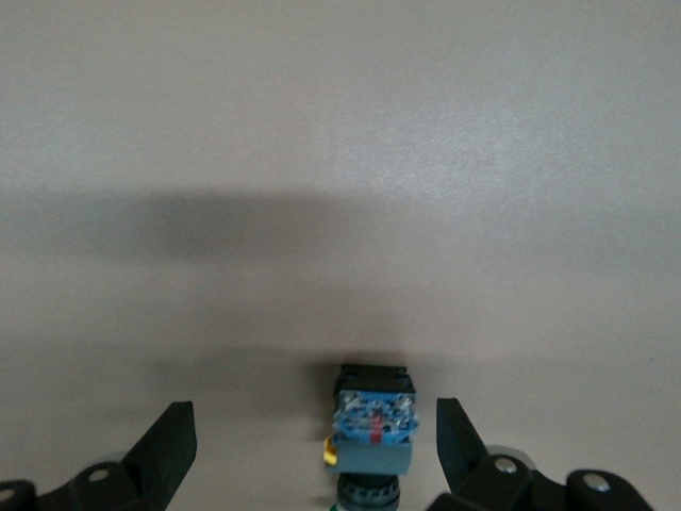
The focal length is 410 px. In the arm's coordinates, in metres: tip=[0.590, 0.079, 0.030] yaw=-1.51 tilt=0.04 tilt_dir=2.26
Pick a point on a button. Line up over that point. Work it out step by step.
Button: at (371, 426)
Spot straight below the gripper: (322, 371)
Gap right in the picture ~ 0.023 m
Gap up in the picture ~ -0.013 m
Picture right, in the arm's axes = (cos(yaw), sin(yaw)) = (cos(-1.51), sin(-1.51)) = (0.061, -0.998)
Picture up, in the arm's axes = (-sin(yaw), cos(yaw)) = (0.998, 0.061)
Move = gap right * picture right + gap up * picture up = 0.023 * (0.061, -0.998) + (-0.013) * (0.998, 0.061) = (-0.012, -0.024) m
New position = tip + move = (0.590, 0.079) + (-0.012, -0.024) = (0.578, 0.055) m
Length of the move = sqrt((-0.012)**2 + (-0.024)**2) = 0.027 m
Lined up before the move (within 0.02 m)? 0.027 >= 0.02, so no
